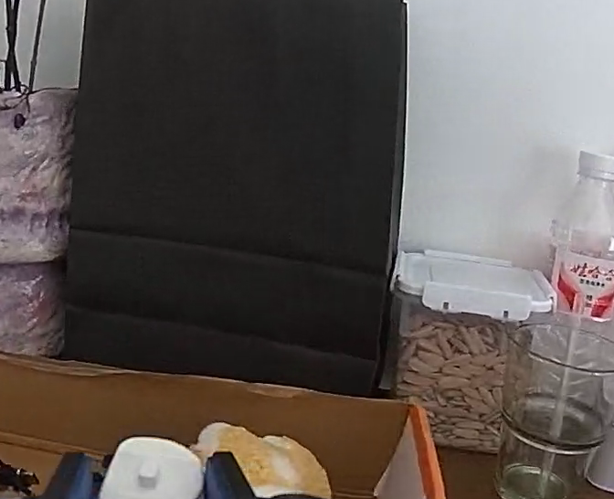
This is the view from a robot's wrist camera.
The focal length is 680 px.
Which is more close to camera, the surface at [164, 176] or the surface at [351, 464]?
The surface at [351, 464].
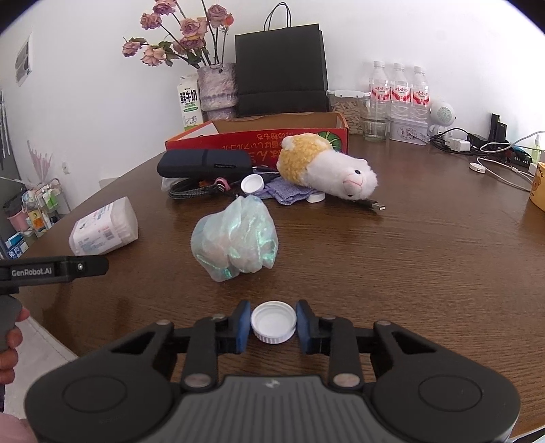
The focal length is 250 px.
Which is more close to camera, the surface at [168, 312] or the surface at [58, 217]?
The surface at [168, 312].
